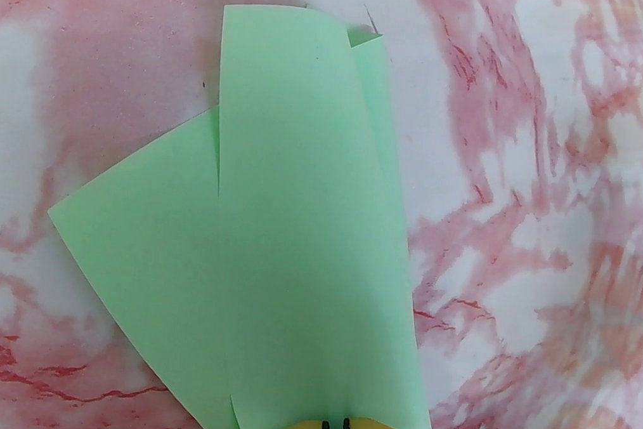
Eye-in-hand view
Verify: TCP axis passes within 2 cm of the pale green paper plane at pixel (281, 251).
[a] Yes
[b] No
b
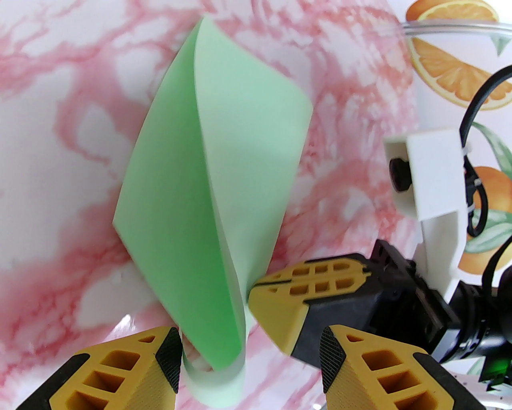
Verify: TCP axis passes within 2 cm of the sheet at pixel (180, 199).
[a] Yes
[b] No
b
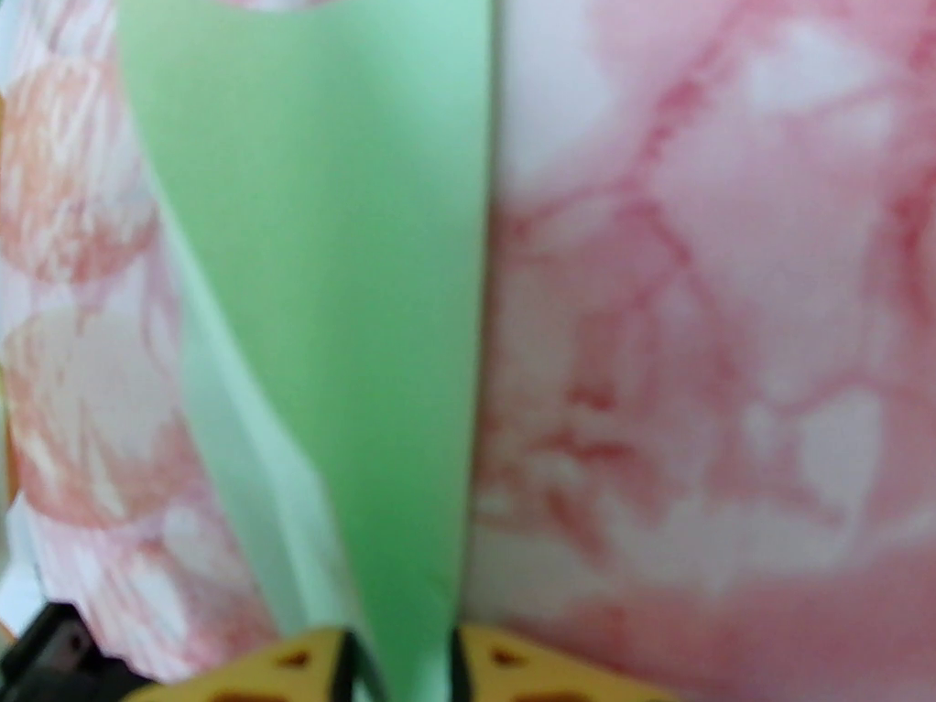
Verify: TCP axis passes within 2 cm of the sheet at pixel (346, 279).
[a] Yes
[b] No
b
